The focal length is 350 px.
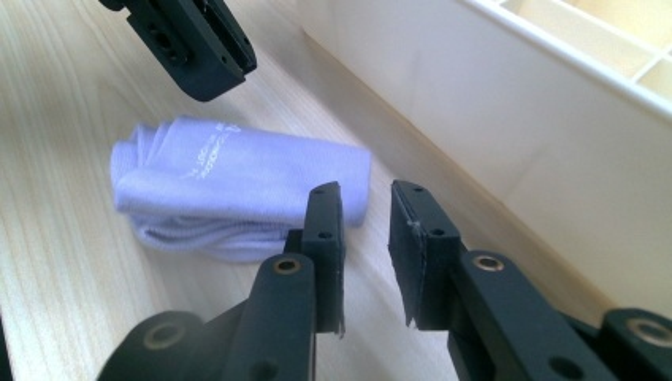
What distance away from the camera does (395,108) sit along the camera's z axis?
0.564 feet

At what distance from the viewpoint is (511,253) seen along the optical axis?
0.451 feet

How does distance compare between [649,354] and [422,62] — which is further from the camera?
[422,62]

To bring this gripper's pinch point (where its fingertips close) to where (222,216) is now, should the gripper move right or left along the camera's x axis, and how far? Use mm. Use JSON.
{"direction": "left", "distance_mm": 50}

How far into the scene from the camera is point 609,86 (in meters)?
0.08

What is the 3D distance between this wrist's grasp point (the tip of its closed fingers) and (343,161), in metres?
0.03

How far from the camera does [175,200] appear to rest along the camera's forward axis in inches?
4.75

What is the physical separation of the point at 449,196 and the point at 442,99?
43 millimetres

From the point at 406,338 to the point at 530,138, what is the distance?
8.0cm

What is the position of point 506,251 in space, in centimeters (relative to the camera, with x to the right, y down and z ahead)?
(6.9, 2.4, 13.8)

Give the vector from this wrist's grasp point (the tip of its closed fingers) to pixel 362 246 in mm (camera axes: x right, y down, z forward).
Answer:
(2, 14, 29)

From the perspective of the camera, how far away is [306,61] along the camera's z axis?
20.1 cm

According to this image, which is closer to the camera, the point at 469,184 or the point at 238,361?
the point at 238,361

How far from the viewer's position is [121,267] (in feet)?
0.46

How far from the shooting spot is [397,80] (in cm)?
15.6

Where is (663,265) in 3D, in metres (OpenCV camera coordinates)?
(0.092, 0.021, 0.096)

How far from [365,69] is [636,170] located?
121mm

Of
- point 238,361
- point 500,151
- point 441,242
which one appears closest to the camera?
point 238,361

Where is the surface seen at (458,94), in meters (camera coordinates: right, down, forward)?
(0.046, -0.036, 0.126)

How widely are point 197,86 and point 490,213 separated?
13.1 centimetres

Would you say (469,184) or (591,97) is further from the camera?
(469,184)

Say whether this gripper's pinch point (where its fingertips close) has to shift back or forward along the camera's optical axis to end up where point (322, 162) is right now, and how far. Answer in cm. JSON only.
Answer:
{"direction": "forward", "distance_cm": 1.8}

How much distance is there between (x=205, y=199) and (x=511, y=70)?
10.7 centimetres

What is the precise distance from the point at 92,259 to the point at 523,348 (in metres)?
0.16

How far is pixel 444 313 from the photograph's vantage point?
75mm

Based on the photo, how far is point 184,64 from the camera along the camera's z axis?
12.9cm

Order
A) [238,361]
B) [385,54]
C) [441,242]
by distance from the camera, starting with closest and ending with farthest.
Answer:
[238,361] < [441,242] < [385,54]
